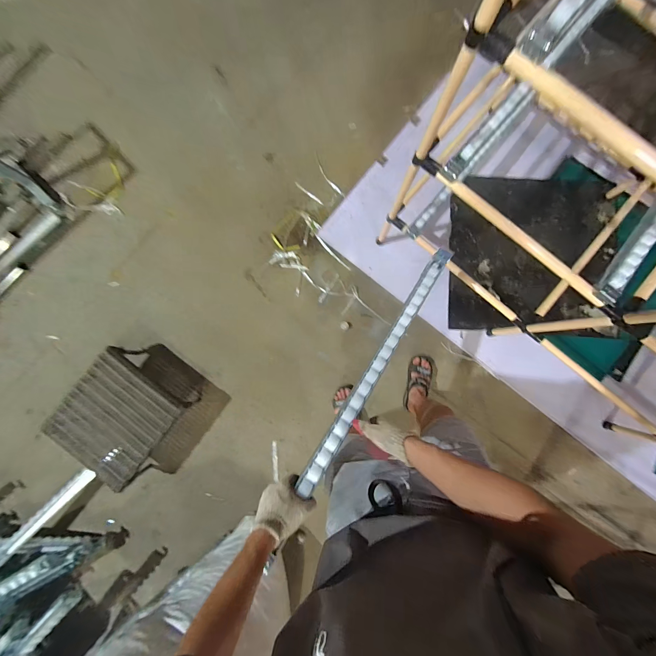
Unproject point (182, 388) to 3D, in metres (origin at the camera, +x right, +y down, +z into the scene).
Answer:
(-0.679, 0.280, 1.348)

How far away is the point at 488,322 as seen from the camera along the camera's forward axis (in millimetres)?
1314

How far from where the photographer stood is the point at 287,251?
139.9 cm

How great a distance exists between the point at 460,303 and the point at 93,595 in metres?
2.135

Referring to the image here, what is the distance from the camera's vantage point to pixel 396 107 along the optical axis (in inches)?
56.89

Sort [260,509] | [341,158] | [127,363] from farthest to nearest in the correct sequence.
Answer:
1. [341,158]
2. [127,363]
3. [260,509]

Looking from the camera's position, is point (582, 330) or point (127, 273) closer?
point (582, 330)

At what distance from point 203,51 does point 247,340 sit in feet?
5.171

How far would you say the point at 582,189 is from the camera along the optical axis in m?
1.401

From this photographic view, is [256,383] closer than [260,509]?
No

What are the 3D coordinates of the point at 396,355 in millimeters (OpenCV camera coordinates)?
(331, 133, 1407)

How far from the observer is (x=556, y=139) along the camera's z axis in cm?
135.6

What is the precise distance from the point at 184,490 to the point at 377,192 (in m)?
1.695

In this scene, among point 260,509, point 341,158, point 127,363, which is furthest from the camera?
point 341,158

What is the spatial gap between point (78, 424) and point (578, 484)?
2.209 m

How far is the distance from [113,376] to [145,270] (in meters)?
0.534

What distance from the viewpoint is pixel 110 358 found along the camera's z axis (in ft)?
3.807

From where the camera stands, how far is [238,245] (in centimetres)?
136.5

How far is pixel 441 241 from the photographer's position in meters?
1.333

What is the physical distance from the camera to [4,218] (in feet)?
4.372

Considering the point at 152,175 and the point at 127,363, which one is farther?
the point at 152,175

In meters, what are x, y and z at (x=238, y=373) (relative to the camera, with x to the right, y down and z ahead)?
(-0.431, 0.217, 1.389)

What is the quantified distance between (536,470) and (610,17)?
226.0cm
